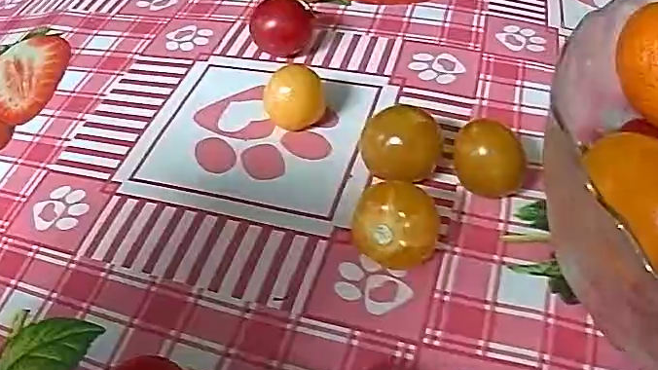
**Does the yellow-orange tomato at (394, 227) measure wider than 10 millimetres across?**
Yes.

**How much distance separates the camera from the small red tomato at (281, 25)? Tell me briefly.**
It's roughly 199 millimetres from the lens.

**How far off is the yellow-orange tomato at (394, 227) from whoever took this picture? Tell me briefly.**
139 millimetres from the camera.

